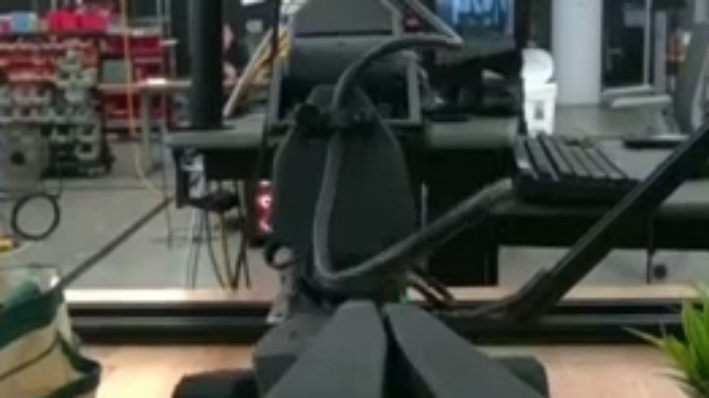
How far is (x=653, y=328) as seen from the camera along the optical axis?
0.794 m

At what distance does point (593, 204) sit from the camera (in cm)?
113.5

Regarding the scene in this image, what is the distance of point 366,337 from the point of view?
9.4 cm

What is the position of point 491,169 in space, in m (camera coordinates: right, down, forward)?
(0.184, -0.041, 1.210)

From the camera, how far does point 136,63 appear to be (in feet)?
15.389

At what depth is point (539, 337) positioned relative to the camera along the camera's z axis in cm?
80.4

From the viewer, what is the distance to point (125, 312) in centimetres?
80.5

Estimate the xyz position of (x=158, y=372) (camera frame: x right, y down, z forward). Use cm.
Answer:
(-16.3, 14.3, 71.8)

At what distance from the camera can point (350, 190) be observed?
389 mm

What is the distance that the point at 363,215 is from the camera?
0.387 meters

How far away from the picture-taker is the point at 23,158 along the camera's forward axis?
4608 mm
